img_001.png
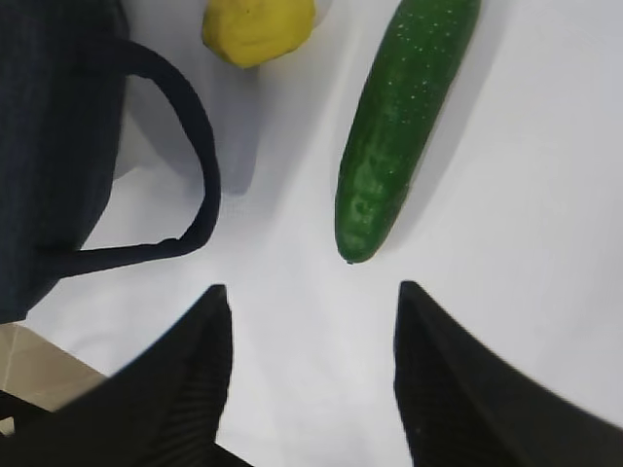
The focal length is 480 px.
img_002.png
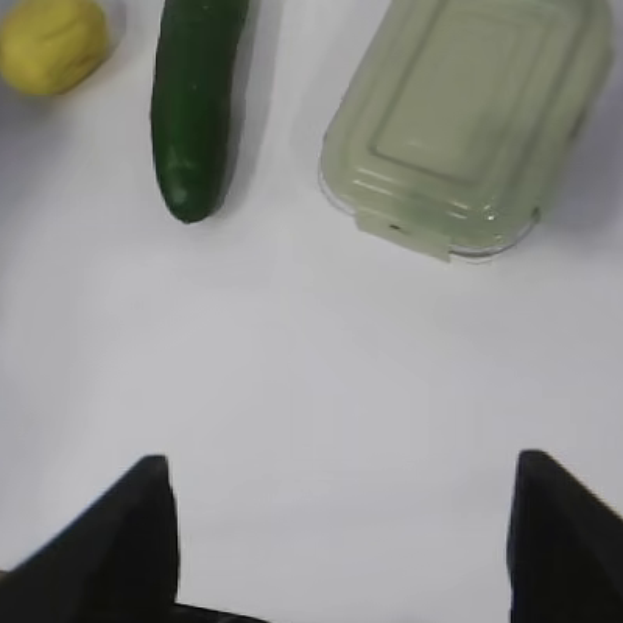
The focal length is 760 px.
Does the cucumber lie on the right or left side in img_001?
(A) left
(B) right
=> B
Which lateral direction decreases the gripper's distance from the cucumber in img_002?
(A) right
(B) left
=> B
